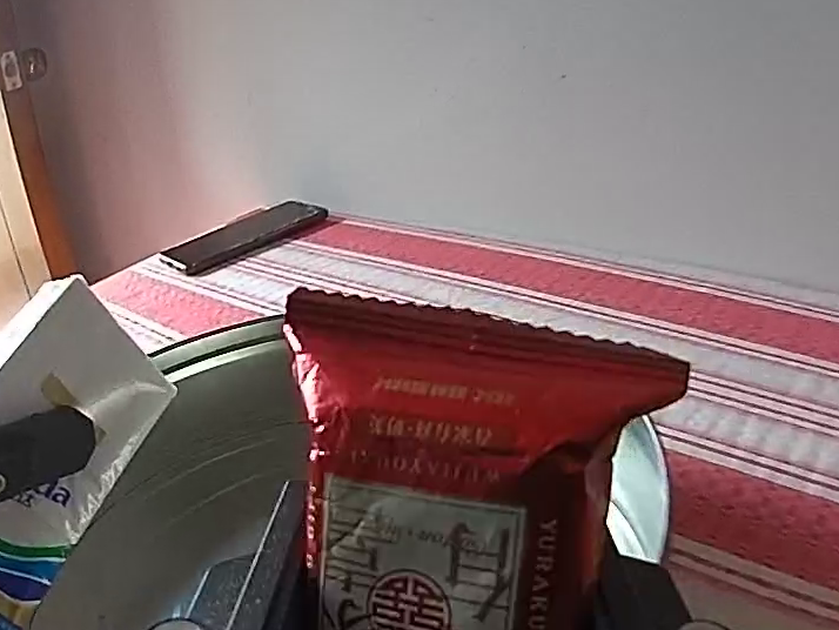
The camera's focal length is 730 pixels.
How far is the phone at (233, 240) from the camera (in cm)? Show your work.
Physical span ≈ 14.7 cm
Opposite edges: (174, 266), (314, 206)
Span in pixels = sqrt((314 - 174)^2 + (266 - 206)^2) = 152 px
Distance from the camera = focal length * physical span / span in pixels = 730 * 14.7 / 152 = 70.6 cm
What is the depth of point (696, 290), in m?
0.47
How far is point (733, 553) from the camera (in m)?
0.26
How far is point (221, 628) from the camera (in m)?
0.08
